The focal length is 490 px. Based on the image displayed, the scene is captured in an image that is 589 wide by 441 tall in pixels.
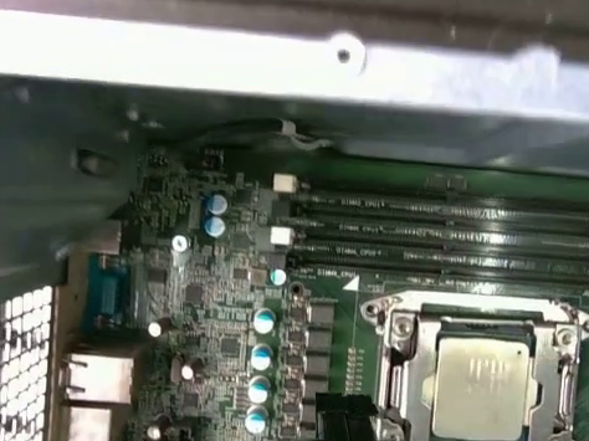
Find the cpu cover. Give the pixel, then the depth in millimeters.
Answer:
[395,368], 204 millimeters

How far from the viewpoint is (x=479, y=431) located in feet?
0.667

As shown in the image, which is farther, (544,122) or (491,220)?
(491,220)

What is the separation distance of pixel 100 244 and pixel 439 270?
0.135m

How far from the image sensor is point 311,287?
0.683 feet

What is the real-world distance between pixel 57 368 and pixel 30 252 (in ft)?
0.228

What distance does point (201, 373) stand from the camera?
0.209m

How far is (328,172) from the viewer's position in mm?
206

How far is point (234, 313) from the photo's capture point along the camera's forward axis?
208mm

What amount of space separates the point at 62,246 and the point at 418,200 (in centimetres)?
13.6

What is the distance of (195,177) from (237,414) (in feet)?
0.333

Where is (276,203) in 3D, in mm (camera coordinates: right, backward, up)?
(-7, -190, 7)

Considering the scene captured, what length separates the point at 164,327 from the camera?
202 millimetres

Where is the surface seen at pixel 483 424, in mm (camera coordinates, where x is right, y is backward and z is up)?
(79, -203, -84)

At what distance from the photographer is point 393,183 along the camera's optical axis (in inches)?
8.11

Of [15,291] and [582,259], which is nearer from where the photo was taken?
[15,291]

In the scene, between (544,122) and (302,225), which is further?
(302,225)

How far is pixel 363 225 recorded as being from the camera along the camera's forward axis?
206mm
